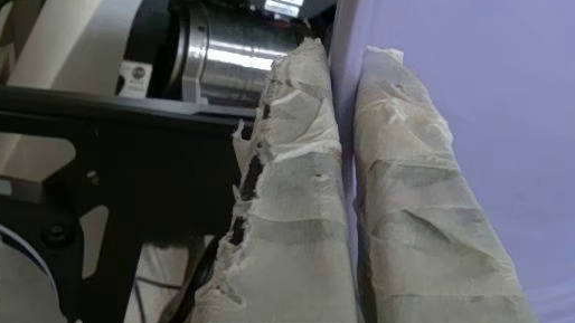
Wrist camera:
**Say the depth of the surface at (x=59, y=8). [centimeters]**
69.2 cm

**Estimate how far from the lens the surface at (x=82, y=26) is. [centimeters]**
70.0 cm

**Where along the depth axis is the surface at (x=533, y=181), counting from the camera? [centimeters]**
19.6 cm

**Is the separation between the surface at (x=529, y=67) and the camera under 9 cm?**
no

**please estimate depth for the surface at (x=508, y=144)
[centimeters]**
18.8 cm

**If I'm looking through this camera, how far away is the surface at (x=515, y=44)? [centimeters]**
17.7 cm

